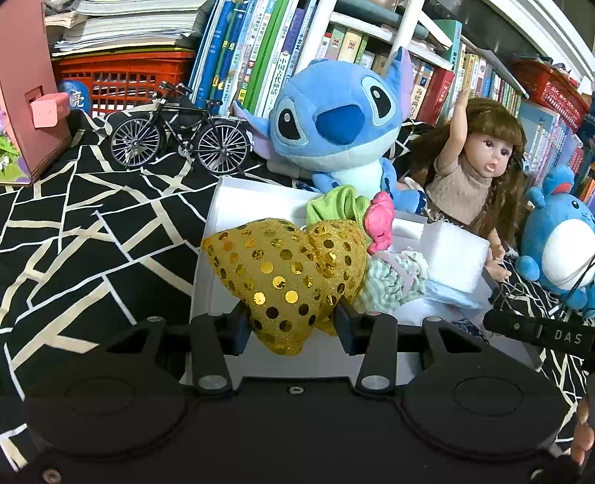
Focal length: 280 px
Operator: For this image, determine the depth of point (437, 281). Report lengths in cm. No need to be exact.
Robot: 22
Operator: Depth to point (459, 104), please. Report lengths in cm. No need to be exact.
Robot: 28
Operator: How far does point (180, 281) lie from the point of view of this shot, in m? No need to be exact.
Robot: 0.19
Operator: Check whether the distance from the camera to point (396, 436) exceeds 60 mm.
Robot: no
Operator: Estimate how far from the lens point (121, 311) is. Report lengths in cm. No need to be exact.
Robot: 15
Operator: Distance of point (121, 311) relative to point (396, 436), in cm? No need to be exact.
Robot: 17
